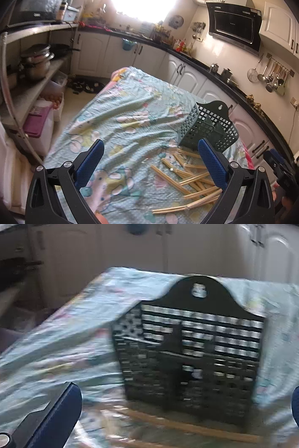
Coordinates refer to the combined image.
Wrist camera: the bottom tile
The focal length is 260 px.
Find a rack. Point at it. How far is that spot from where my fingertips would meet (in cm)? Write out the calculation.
Where the fingertips would meet: at (189, 386), depth ≈ 12.9 cm
Rack: at (189, 358), depth ≈ 27.0 cm
Forward = object depth - fingertip depth = 27.0 - 12.9 = 14.1 cm
Right of the fingertips ≈ 0.1 cm
Down from the fingertips ≈ 1.0 cm
Straight-line distance = √(forward² + right² + down²) = √(14.1² + 0.1² + 1.0²) = 14.1 cm
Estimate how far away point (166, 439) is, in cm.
28.2
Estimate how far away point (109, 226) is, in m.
1.46
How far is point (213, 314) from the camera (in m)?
0.32
